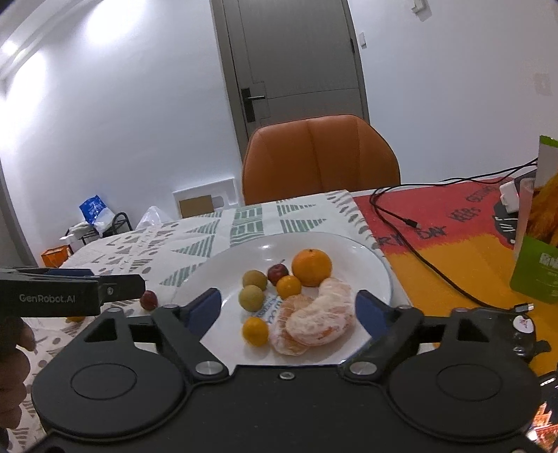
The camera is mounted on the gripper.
The red mat at 455,223 sits 0.34m from the camera.
The red fruit at 277,272 sits 0.28m from the camera.
The spot at pixel 229,159 sits 1.68m from the camera.
The spot at pixel 120,328 sits 0.07m from the camera.
